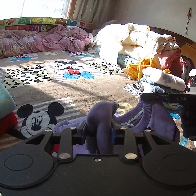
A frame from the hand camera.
Taking 87 cm as the threshold, is the bed at (x=82, y=87) beyond it from the camera? Reply YES or NO. Answer: NO.
farther from camera: the point at (x=151, y=17) or the point at (x=19, y=83)? Answer: point at (x=151, y=17)
The point at (x=121, y=65) nearer to the lens than the point at (x=133, y=164)? Reply YES or NO. Answer: NO.
Is the separation between the point at (x=85, y=80) and the camera under 100 cm? Reply YES or NO. Answer: YES.
From the camera's point of view, which is nearer: the point at (x=73, y=113) or the point at (x=113, y=94)? Answer: point at (x=73, y=113)
The point at (x=133, y=164) from the bed at (x=82, y=87), distance (cm)? Round it. Digits only. Answer: 49
need distance the point at (x=85, y=80) to the point at (x=19, y=83)
I need it in cm. Round it. Digits only. Answer: 35
dist the point at (x=113, y=94) to the point at (x=73, y=113) (cm)? Round it. Digits only. Answer: 24
